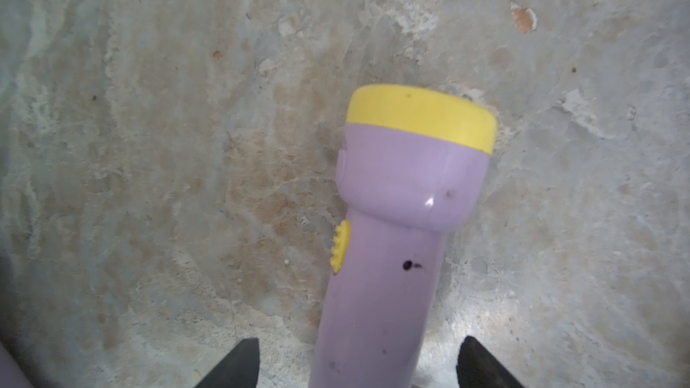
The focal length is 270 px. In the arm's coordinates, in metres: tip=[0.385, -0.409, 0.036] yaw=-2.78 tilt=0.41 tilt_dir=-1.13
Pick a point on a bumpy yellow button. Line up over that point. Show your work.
Bumpy yellow button: at (341, 237)
Where the gripper would land: (359, 347)
Error right in the image ≈ -0.006 m
Error up in the image ≈ 0.039 m
Image right, in the arm's axes = (cos(yaw), sin(yaw)) = (cos(-2.78), sin(-2.78)) = (-0.935, -0.354)
Image up, in the arm's axes = (-sin(yaw), cos(yaw)) = (0.354, -0.935)
Move = error right * image right + error up * image up = -0.006 * (-0.935, -0.354) + 0.039 * (0.354, -0.935) = (0.019, -0.034) m
Target = tip + move = (0.385, -0.409) + (0.019, -0.034) = (0.404, -0.443) m
Distance to move = sqrt(0.019^2 + (-0.034)^2) = 0.039 m
Already lined up (within 0.02 m)? 0.039 >= 0.02, so no
